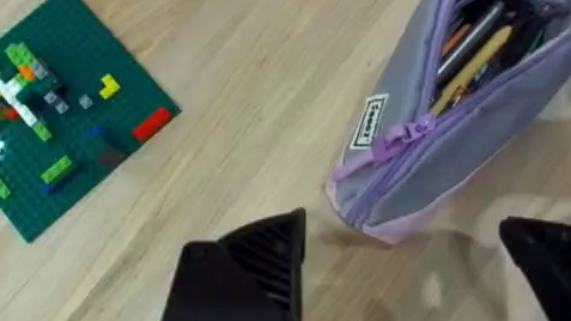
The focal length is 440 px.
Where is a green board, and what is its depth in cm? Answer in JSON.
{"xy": [67, 40], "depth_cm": 37.3}
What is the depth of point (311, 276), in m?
0.330
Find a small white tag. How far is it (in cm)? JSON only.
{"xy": [369, 123], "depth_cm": 29.2}
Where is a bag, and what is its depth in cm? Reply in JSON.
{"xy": [417, 152], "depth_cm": 24.9}
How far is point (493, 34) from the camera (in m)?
0.326
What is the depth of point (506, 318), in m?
0.316
